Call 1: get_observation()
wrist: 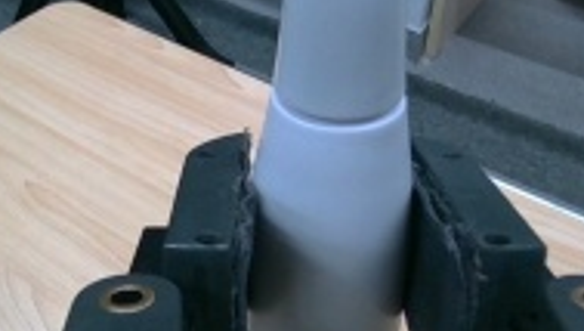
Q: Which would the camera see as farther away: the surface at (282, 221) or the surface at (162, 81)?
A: The surface at (162, 81)
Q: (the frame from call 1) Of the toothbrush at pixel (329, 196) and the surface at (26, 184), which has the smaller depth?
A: The toothbrush at pixel (329, 196)
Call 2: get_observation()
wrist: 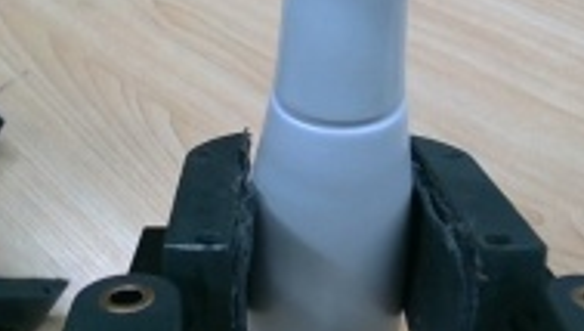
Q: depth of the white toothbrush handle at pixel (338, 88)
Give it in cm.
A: 7.9 cm
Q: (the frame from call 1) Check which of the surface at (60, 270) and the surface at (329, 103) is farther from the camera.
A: The surface at (60, 270)
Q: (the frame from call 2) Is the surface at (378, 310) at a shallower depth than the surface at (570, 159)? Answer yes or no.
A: Yes
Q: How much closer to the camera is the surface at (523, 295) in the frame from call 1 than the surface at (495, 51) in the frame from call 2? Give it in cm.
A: 25.9 cm
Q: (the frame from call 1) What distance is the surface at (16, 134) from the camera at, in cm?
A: 47.4 cm
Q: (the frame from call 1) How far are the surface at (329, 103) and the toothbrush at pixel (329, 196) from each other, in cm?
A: 1.2 cm
